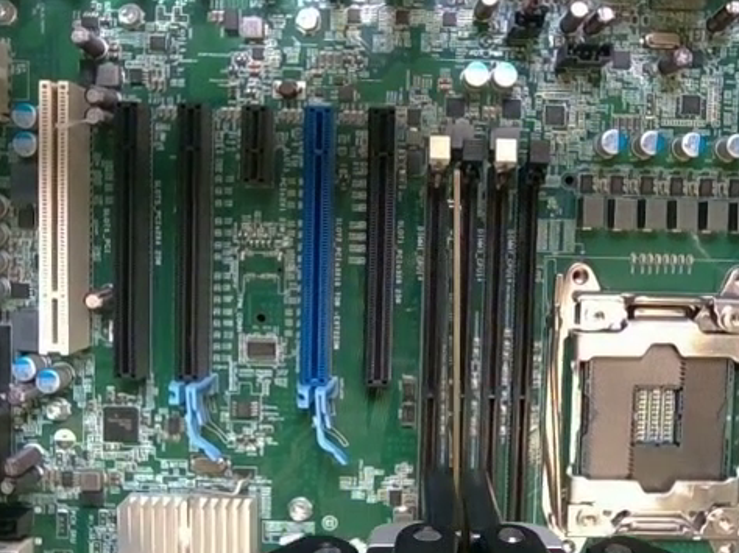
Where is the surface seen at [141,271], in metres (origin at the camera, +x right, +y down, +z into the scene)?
(-0.076, -0.002, 0.209)

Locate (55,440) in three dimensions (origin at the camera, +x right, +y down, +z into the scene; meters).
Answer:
(-0.107, 0.056, 0.218)

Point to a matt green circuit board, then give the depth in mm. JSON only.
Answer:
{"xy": [270, 251], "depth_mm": 210}

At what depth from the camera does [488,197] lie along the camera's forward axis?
0.203m

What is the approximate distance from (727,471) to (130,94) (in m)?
0.242

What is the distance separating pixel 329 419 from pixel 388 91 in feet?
0.364

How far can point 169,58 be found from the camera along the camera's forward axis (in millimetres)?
207

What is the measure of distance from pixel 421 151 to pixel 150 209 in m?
0.093

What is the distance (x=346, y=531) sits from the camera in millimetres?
216

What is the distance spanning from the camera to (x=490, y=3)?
0.619ft

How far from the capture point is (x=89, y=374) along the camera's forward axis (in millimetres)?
216

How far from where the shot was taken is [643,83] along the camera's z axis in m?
0.199

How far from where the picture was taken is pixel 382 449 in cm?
21.3

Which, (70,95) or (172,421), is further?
(172,421)

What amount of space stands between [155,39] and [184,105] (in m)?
0.027

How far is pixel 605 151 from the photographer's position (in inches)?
7.65
